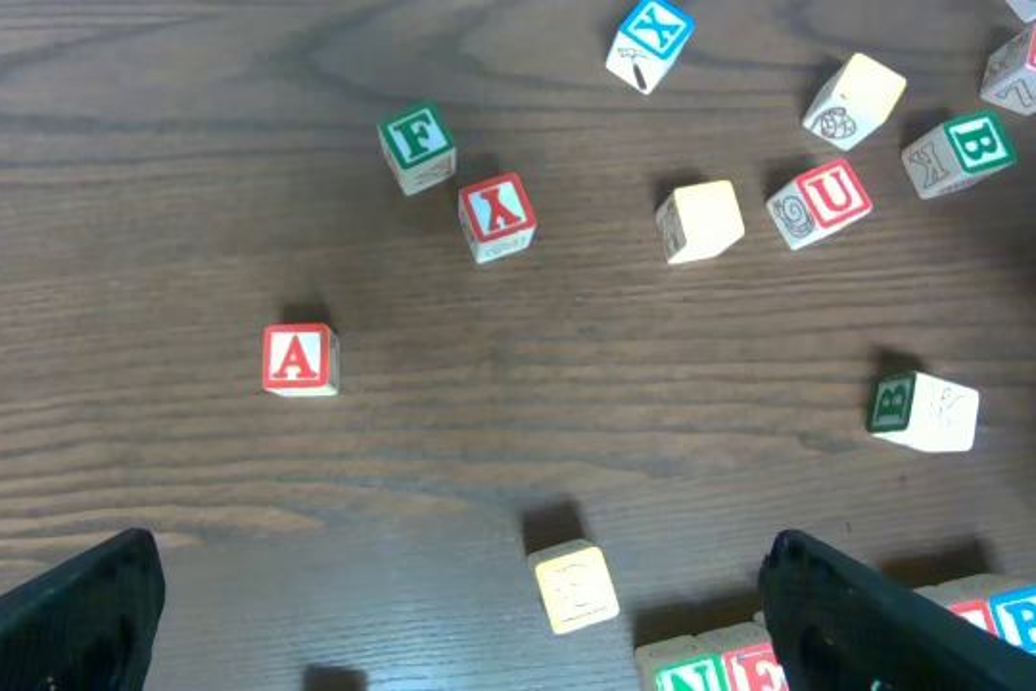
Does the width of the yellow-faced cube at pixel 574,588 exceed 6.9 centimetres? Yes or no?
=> No
